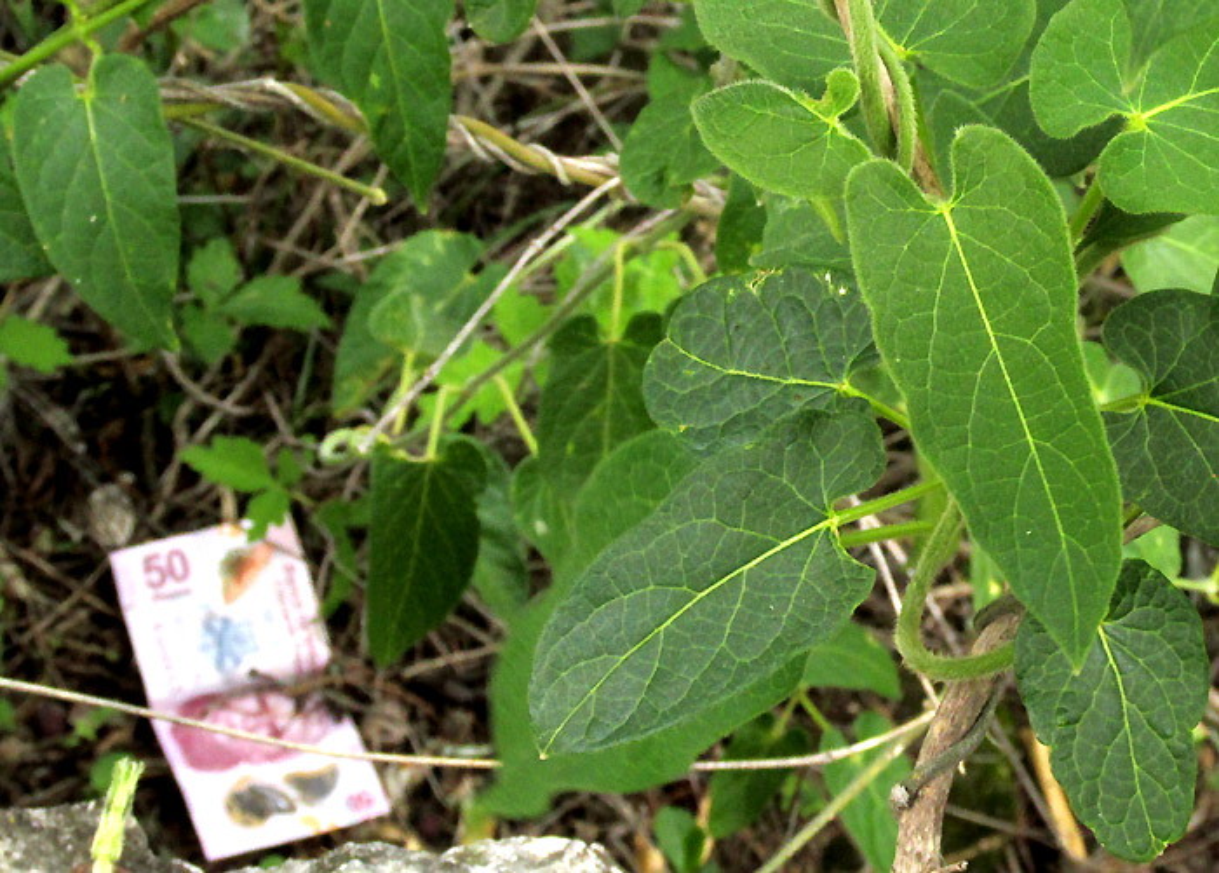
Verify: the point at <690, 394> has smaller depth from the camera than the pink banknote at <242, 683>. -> yes
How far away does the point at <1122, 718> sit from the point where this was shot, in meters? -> 0.36 m
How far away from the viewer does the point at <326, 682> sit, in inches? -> 28 in
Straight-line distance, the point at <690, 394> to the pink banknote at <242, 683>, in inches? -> 14 in
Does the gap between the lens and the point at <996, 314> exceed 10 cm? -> yes
